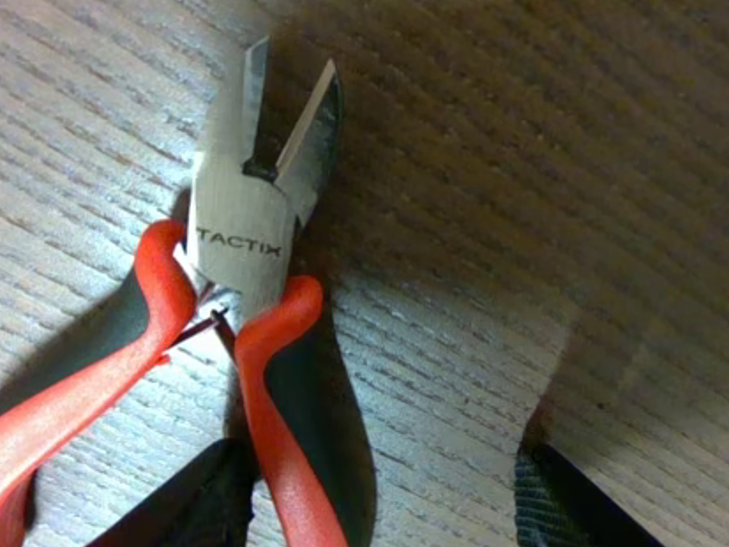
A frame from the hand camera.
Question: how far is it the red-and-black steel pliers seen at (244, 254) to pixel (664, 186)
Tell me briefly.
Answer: Straight line: 54 mm.

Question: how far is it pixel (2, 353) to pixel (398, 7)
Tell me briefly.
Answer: Straight line: 80 mm.

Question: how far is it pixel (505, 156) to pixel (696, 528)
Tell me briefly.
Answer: Straight line: 77 mm.

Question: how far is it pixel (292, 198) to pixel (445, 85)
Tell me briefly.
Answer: Straight line: 23 mm.

